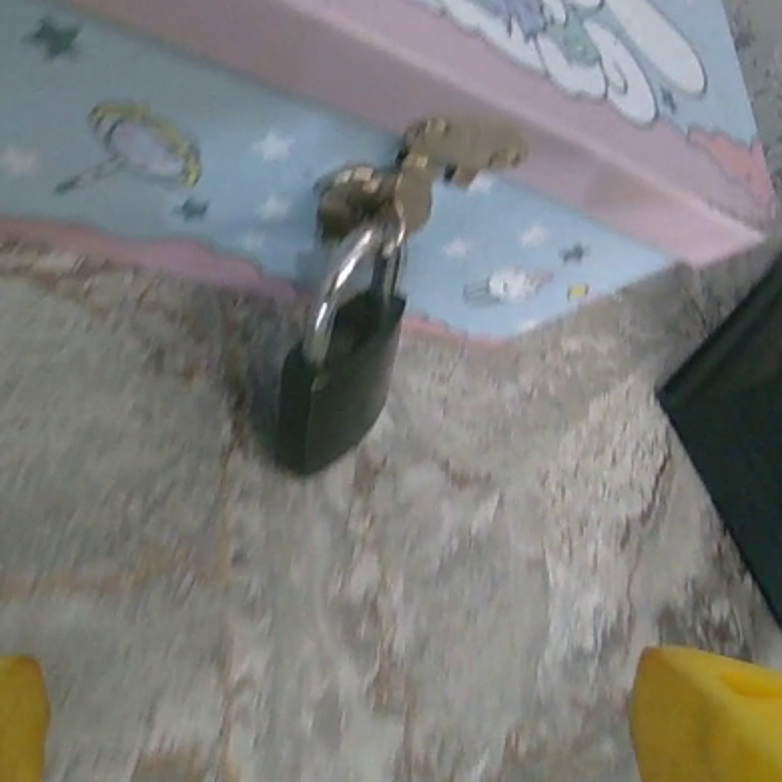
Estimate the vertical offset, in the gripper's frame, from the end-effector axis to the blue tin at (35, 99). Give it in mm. You'd move 63 millimeters up.
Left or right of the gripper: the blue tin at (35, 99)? Left.
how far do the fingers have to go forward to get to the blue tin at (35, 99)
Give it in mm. It's 45 millimeters.
